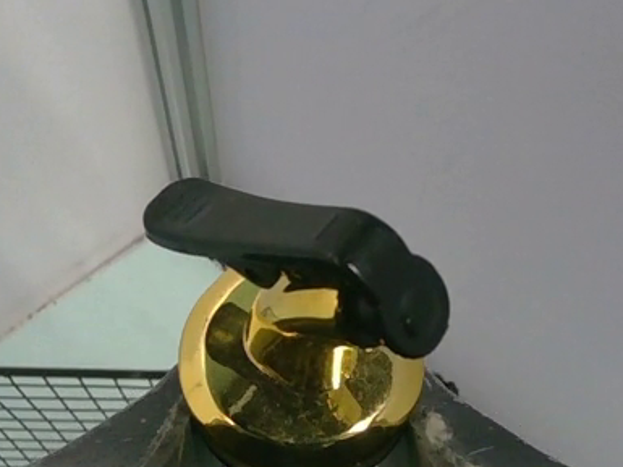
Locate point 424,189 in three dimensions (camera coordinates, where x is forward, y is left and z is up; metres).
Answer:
(0.387, -0.062, 0.024)

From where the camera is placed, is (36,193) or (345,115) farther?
(36,193)

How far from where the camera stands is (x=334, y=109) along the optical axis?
407mm

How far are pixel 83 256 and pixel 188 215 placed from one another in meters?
0.491

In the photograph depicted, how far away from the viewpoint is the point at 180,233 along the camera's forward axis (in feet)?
0.313

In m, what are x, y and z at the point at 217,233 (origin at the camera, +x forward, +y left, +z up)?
(0.092, 0.012, 0.000)

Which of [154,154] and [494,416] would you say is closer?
[494,416]

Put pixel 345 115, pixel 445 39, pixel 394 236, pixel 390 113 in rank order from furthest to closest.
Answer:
pixel 345 115
pixel 390 113
pixel 445 39
pixel 394 236

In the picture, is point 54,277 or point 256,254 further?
point 54,277

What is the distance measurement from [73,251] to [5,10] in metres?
0.210

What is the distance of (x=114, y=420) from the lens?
97 millimetres

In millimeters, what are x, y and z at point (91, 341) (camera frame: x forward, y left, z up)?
(525, 168, -83)

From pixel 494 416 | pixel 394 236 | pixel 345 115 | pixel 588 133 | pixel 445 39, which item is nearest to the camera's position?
pixel 394 236

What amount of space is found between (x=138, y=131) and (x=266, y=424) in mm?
456

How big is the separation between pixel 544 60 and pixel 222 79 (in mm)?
257

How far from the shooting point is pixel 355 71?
37.2cm

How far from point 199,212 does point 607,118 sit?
8.79 inches

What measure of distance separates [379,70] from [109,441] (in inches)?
11.68

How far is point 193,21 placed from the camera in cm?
45.6

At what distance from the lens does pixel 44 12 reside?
0.410 metres

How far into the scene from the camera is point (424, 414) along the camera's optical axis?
0.099 meters

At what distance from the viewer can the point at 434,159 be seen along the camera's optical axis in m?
0.366

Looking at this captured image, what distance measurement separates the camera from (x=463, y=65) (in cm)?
31.4
